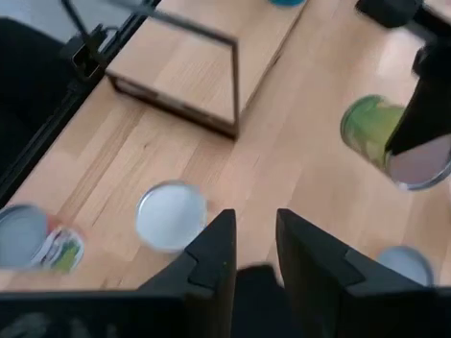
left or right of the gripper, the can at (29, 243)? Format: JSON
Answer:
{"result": "left"}
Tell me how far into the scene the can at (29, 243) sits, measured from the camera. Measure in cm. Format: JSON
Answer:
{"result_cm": 30.1}
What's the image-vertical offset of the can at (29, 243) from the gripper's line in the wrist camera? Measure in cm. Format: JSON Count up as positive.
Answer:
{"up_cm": -11.4}
